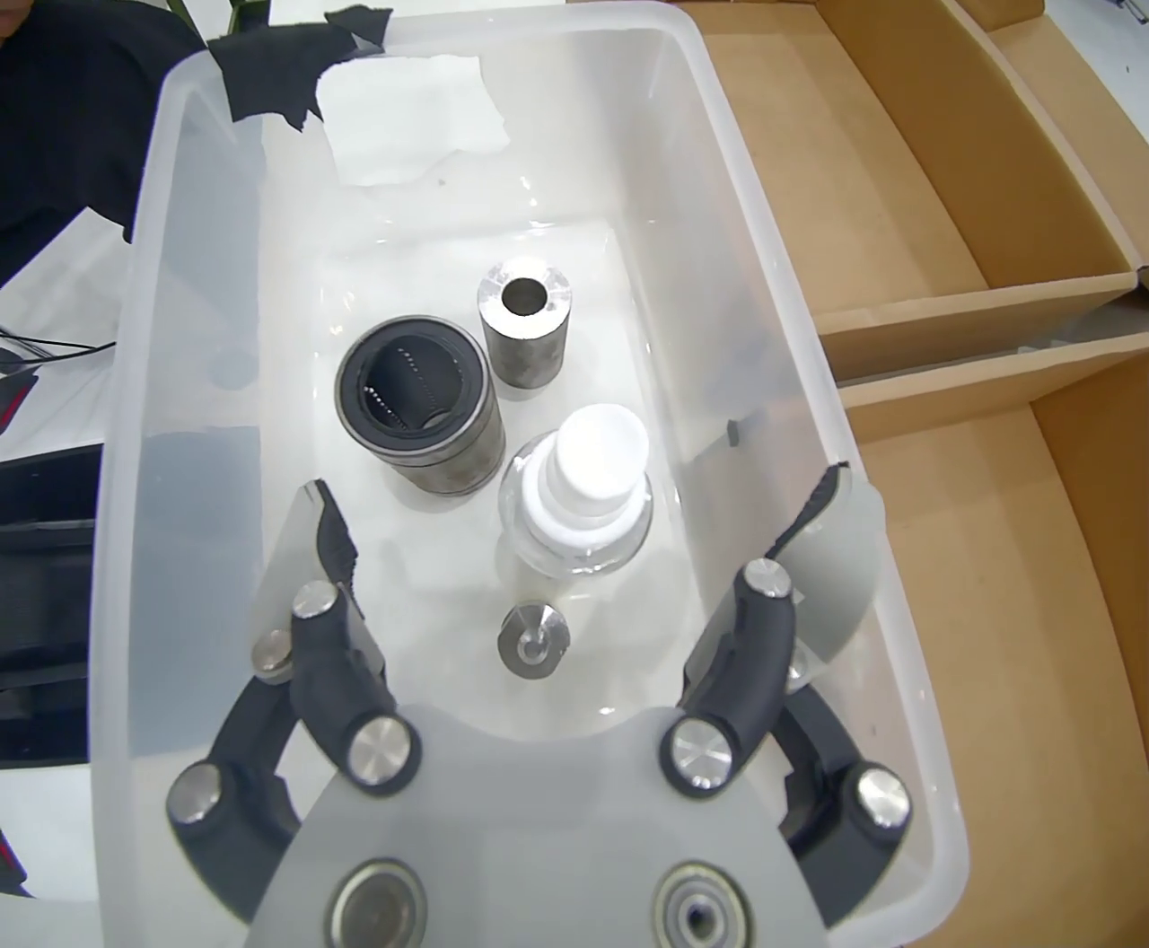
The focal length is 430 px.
**Question:** Looking at the plain metal sleeve, how wide is it (millimetres)? Return JSON.
**Answer:** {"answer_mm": 35}

**Question:** How long is it, the plain metal sleeve (millimetres)? Return JSON.
**Answer:** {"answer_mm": 58}

**Question:** Need depth of the black-lined cylindrical bearing from the camera. Answer in millimetres. Return JSON.
**Answer:** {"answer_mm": 195}

**Question:** Which is farther out, the bin or the plain metal sleeve? Return JSON.
**Answer:** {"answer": "plain metal sleeve"}

